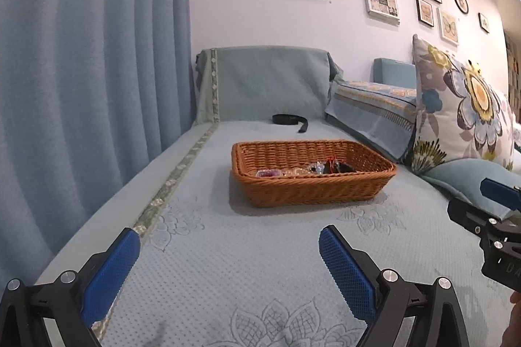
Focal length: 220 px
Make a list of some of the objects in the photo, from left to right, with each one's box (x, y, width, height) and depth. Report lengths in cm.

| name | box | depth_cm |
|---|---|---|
| brown wicker basket | [232, 140, 165, 67] | 37.0 |
| black strap | [272, 114, 36, 19] | 110.4 |
| light blue pillow | [373, 58, 44, 31] | 112.7 |

